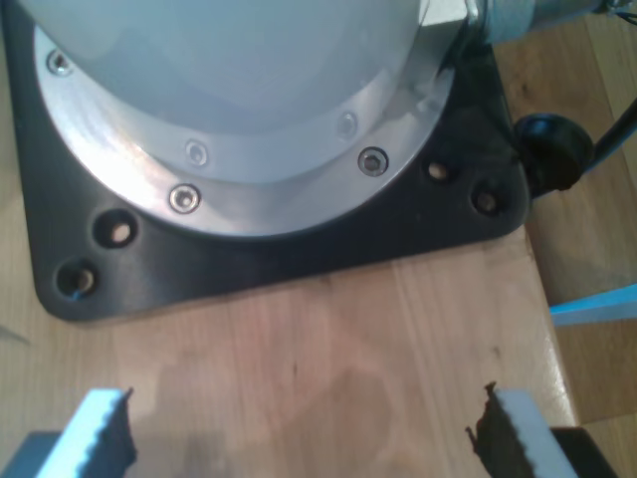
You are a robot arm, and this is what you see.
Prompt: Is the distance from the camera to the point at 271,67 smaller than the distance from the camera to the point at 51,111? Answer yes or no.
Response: Yes

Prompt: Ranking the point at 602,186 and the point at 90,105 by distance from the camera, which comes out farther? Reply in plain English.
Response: Farther: the point at 602,186

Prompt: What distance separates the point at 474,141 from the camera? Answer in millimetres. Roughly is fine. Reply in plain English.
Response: Around 182 millimeters.

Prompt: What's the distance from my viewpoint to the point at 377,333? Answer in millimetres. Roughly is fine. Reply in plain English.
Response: 180 millimeters, roughly.

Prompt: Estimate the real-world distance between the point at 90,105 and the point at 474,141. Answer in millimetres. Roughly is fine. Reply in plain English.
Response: About 109 millimeters, straight-line.

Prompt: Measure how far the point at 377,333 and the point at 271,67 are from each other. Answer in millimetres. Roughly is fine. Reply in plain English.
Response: They're about 111 millimeters apart.

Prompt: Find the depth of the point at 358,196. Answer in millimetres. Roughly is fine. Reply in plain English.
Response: Close to 164 millimeters.

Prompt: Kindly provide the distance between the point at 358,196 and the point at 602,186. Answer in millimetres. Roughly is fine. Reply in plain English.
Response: They're about 1020 millimeters apart.

